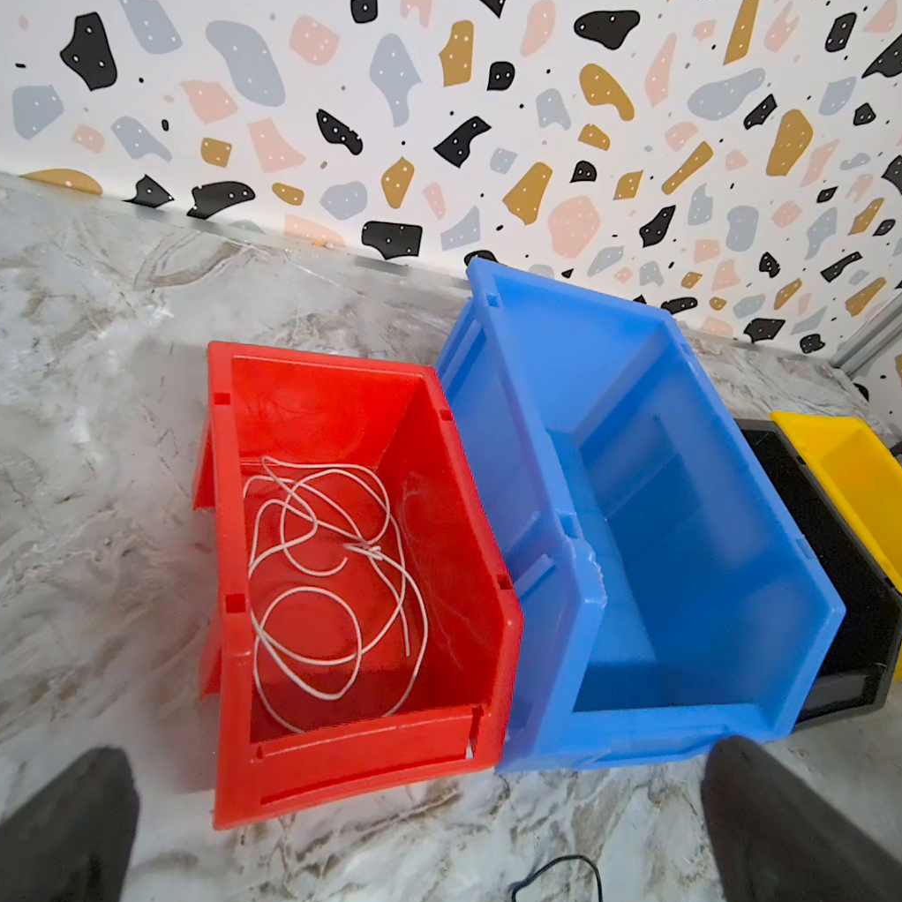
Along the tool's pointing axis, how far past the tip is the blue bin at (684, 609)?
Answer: ~20.2 cm
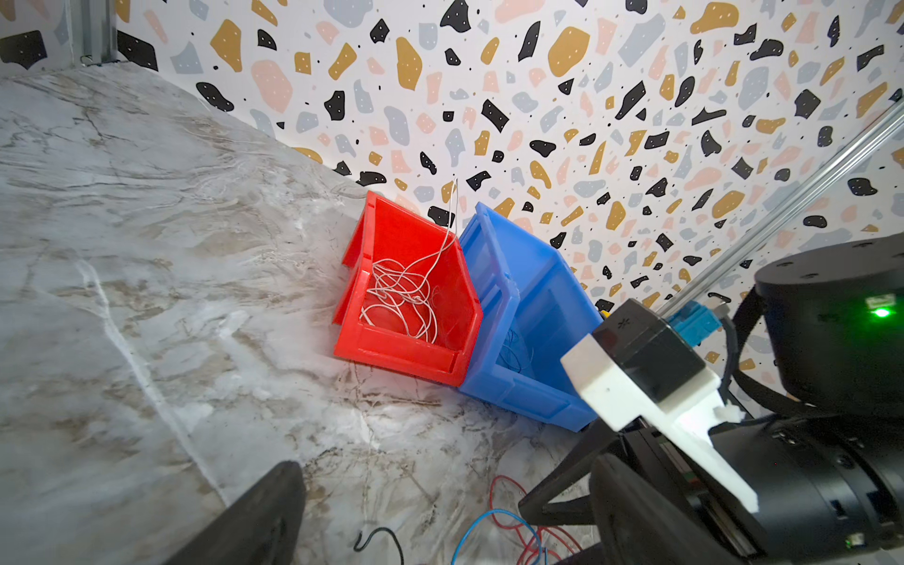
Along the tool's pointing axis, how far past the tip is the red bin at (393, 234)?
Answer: ~30.2 cm
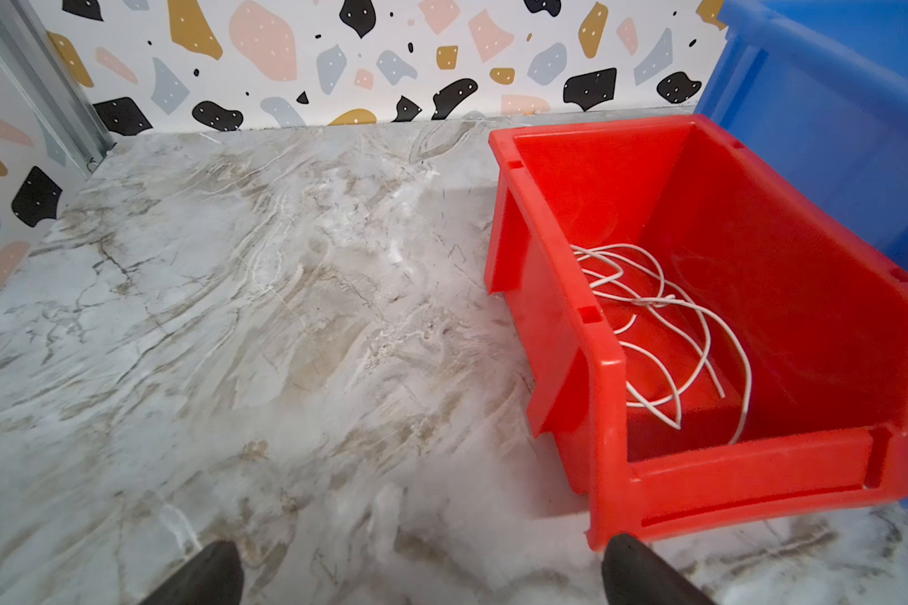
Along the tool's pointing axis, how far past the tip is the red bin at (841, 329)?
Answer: ~6.7 cm
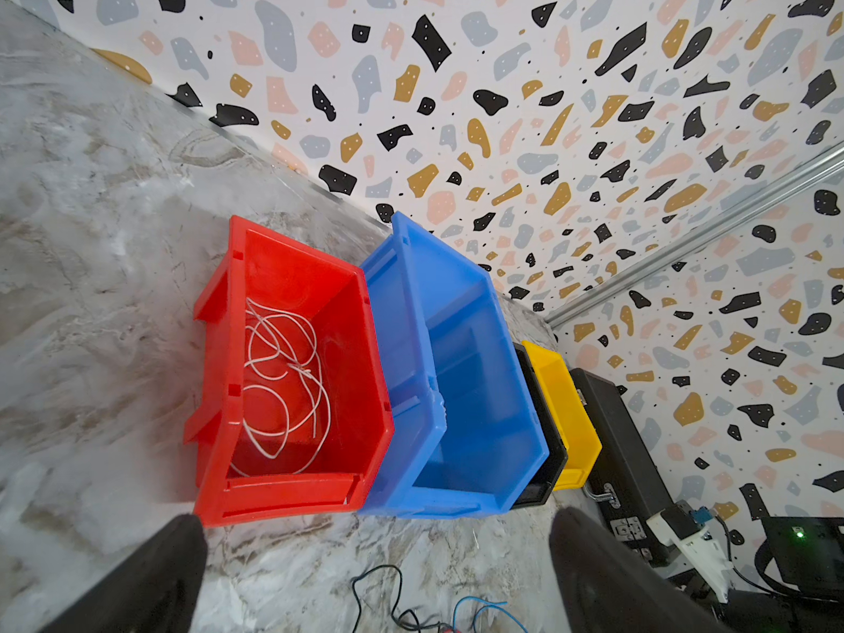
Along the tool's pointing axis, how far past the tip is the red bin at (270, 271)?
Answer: ~21.6 cm
